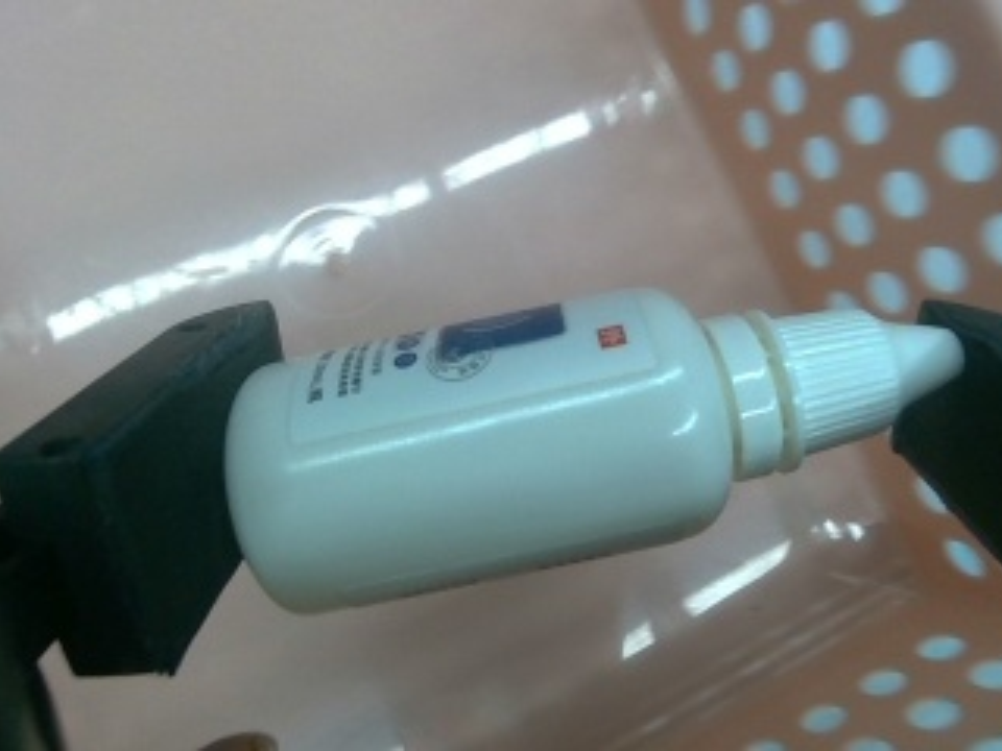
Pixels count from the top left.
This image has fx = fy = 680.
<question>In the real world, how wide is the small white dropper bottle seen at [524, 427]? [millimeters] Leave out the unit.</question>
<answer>30</answer>
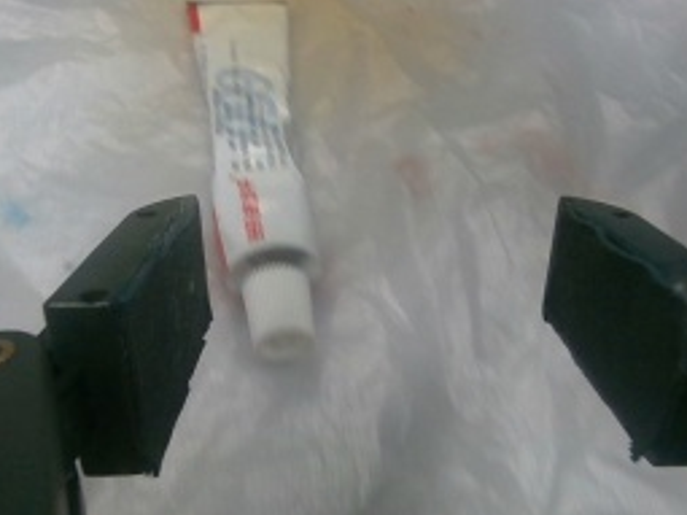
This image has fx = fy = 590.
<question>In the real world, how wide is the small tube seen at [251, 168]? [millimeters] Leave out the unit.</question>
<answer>22</answer>
